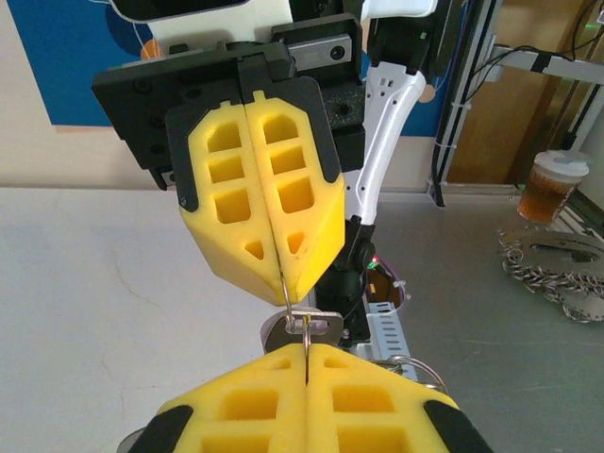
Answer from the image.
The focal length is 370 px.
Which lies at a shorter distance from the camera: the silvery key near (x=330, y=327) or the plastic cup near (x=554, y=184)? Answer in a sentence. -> In the depth comparison of the silvery key near (x=330, y=327) and the plastic cup near (x=554, y=184), the closer one is the silvery key.
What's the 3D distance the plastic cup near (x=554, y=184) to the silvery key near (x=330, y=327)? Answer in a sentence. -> The plastic cup near (x=554, y=184) and the silvery key near (x=330, y=327) sit about 74.6 cm from each other.
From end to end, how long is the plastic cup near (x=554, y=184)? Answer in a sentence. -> End to end, the plastic cup near (x=554, y=184) spans about 14.2 cm.
